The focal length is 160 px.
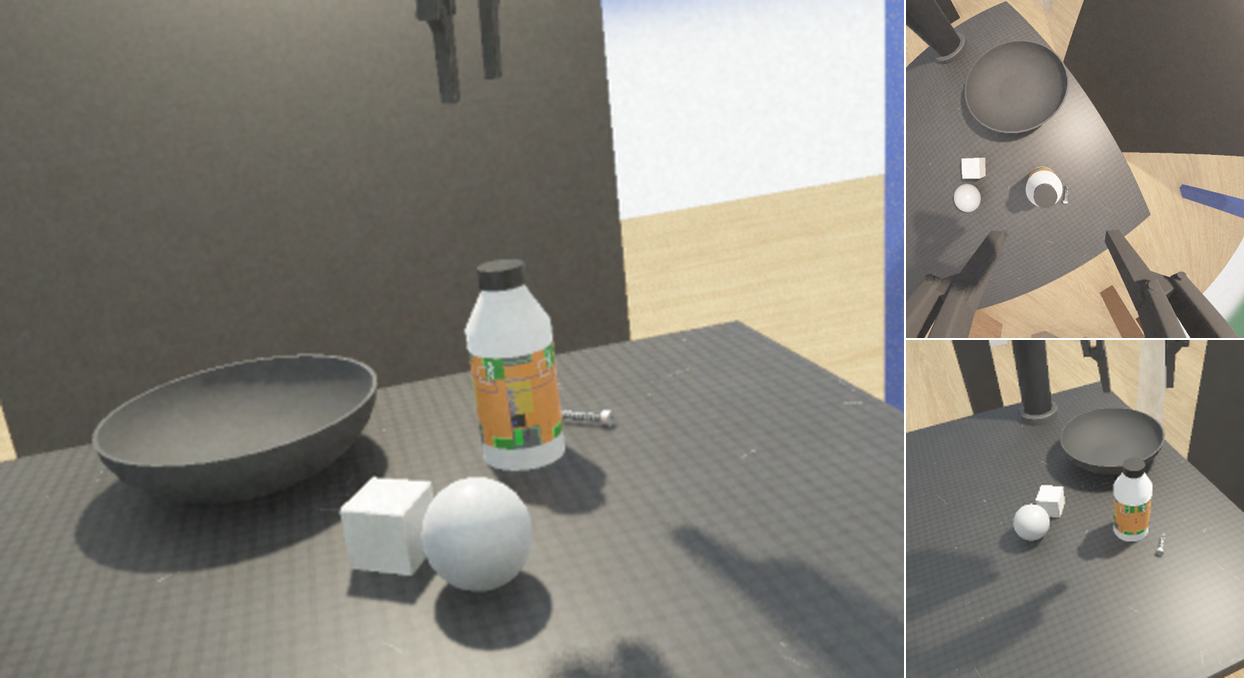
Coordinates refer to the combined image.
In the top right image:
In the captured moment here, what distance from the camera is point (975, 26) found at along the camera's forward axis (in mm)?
245

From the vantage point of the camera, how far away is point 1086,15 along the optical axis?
1.548 ft

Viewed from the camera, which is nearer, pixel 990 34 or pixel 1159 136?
pixel 990 34

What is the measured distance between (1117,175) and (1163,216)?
1.418 meters

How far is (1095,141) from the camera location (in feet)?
1.124

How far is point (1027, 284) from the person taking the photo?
34.1 centimetres

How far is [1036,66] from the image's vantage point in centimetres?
28.7

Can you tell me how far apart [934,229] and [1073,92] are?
18.36 inches

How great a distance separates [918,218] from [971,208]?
0.690 ft

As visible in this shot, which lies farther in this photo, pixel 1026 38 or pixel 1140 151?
pixel 1140 151

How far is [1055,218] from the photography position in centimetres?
33.9

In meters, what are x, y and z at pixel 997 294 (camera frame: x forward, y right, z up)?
(0.324, -0.208, -0.360)

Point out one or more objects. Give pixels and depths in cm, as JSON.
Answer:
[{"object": "bottle", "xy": [1044, 190], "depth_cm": 19.7}, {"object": "bowl", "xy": [1016, 86], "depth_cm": 29.0}, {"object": "ball", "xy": [967, 197], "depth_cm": 24.3}, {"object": "bolt", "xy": [1066, 195], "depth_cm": 33.0}, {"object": "block", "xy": [973, 168], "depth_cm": 25.5}]

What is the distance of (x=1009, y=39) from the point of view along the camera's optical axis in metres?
0.274

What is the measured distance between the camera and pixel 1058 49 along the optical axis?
1.057m

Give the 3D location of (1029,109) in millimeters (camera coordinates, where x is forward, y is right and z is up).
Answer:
(300, -89, 119)

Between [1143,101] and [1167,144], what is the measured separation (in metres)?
0.216
